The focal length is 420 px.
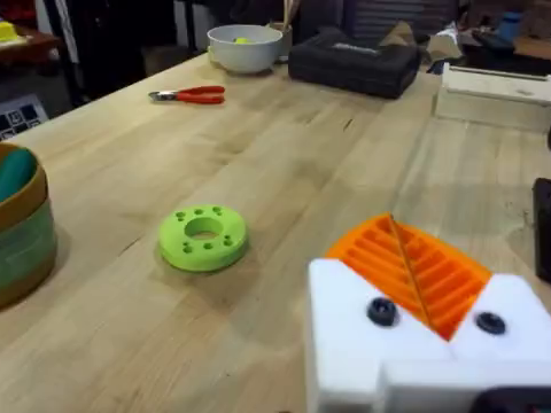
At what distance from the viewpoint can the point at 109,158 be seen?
1.900 ft

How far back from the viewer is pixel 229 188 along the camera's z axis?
52.2 centimetres

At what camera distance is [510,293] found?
0.396ft

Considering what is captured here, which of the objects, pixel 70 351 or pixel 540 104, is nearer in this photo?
pixel 70 351

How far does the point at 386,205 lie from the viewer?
498 mm

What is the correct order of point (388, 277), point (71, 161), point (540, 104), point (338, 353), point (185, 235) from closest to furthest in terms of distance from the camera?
point (338, 353)
point (388, 277)
point (185, 235)
point (71, 161)
point (540, 104)

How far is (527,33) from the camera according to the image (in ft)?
5.522

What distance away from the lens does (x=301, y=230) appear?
45.8cm

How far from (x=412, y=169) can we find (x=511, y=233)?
158mm

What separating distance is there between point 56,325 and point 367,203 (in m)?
0.344

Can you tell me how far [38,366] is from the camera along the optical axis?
12.59 inches

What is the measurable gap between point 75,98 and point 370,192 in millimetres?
1687

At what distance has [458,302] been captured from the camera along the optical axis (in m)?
0.126

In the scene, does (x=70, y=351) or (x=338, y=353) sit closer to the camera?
(x=338, y=353)

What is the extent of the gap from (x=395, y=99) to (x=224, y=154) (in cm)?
37.4

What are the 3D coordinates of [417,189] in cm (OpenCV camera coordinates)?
(18.1, -2.1, 52.7)

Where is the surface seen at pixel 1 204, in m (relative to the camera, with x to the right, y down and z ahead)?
(-0.204, -0.001, 0.319)

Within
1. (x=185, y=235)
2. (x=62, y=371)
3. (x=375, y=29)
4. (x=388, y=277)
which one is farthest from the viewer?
(x=375, y=29)

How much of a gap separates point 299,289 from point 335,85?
0.540 metres

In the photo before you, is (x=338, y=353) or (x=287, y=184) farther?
(x=287, y=184)

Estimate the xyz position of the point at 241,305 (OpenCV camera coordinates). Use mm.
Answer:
(-30, 88, 370)

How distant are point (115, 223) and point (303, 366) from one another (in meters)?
0.264

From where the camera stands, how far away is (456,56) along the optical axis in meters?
1.289
